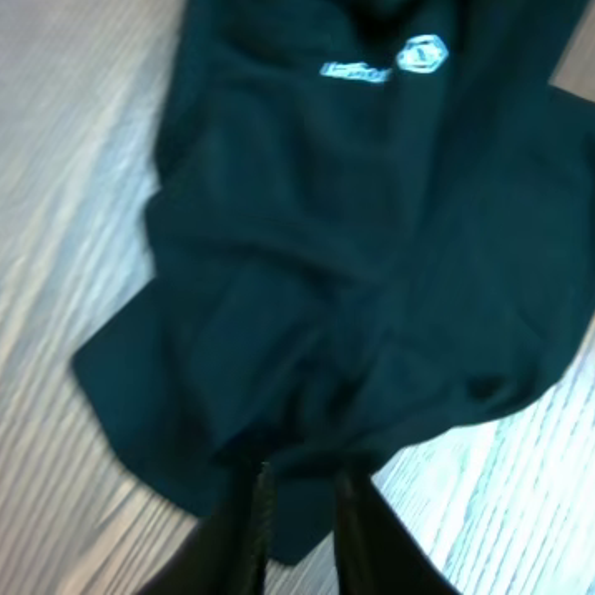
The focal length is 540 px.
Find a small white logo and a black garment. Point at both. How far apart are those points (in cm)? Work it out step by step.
Small white logo: at (424, 54), depth ~ 31.8 cm
Black garment: at (391, 220), depth ~ 31.5 cm
Offset in the image plane ~ 10.1 cm
Depth offset = 31.8 - 31.5 = 0.3 cm
Straight-line distance = sqrt(offset in the image plane**2 + depth offset**2) = sqrt(10.1**2 + 0.3**2) = 10.1 cm
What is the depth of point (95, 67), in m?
0.309
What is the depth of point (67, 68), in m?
0.308
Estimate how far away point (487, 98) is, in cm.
32.9
